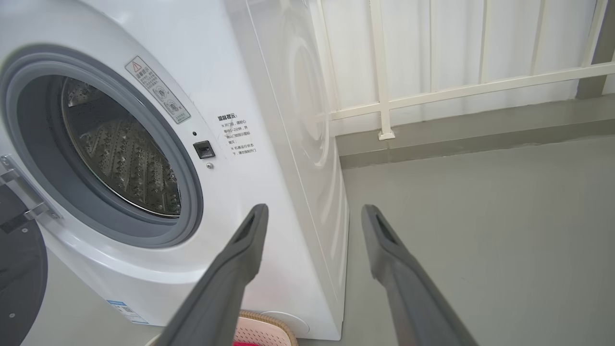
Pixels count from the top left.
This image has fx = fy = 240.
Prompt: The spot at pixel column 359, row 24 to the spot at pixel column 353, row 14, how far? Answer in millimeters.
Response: 41

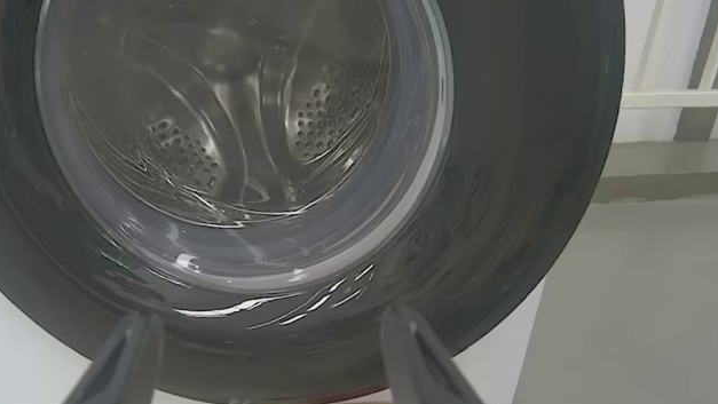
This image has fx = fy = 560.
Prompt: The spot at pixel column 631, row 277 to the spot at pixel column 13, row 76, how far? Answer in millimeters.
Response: 1036

